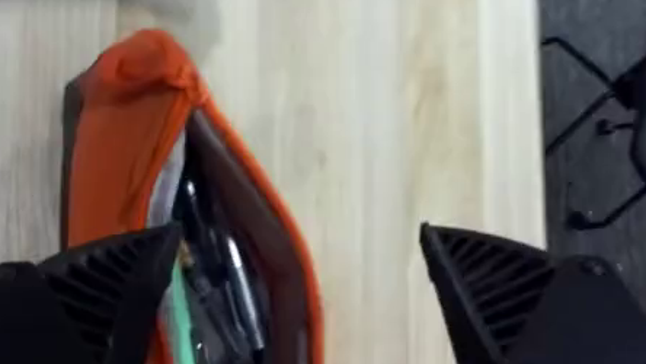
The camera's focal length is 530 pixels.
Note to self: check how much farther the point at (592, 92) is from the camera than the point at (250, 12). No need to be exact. Approx. 2.17 m
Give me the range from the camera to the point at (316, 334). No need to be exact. Approx. 0.24 m
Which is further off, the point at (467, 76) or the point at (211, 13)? The point at (467, 76)
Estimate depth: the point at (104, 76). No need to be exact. Approx. 0.24 m
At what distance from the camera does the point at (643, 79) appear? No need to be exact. Approx. 1.82 m
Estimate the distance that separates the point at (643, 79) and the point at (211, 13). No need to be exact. Approx. 1.88 m
